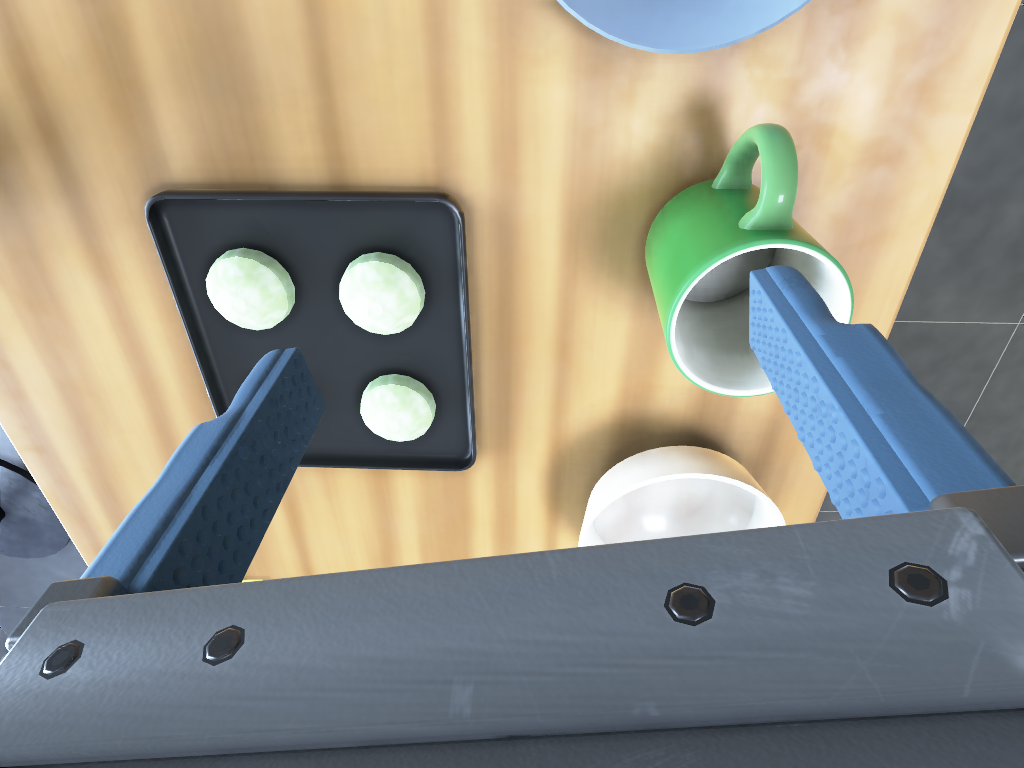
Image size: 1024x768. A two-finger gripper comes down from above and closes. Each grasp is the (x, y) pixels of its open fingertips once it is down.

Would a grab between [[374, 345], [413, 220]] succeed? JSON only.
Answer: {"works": true}

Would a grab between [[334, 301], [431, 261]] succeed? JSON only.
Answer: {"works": true}

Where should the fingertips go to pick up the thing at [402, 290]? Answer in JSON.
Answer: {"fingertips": [[332, 256], [438, 311]]}

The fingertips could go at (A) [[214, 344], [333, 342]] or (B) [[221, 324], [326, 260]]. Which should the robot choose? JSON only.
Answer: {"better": "B", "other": "misses"}

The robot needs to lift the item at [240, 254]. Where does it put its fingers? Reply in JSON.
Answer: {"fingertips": [[209, 239], [307, 318]]}

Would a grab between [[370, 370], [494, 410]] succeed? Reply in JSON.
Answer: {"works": false, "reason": "blocked"}

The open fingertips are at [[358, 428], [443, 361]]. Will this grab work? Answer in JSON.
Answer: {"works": true}

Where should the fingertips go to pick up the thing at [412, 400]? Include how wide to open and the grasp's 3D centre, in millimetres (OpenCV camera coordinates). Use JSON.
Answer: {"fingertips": [[351, 379], [450, 412]], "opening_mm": 70, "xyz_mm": [-74, 8, 413]}

